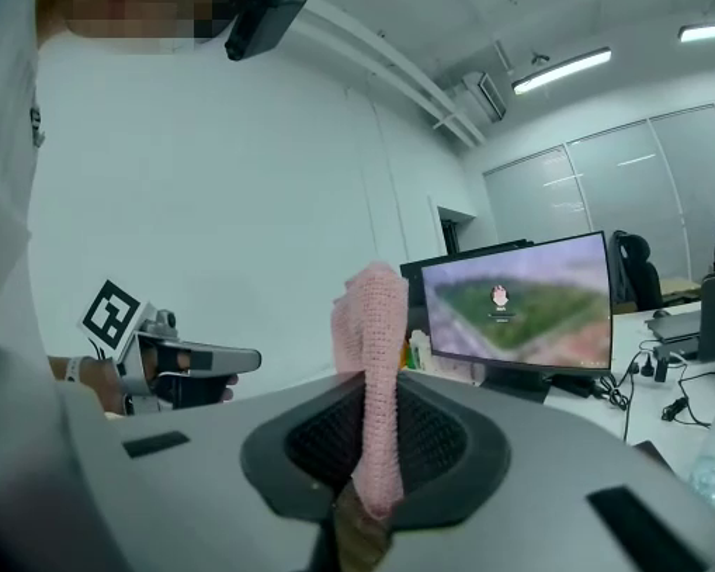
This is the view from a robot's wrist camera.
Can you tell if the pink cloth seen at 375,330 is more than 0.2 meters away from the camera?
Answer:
no
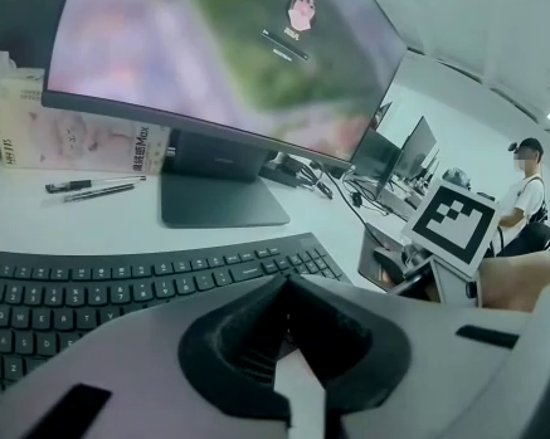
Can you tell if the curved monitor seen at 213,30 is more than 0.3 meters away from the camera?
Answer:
no
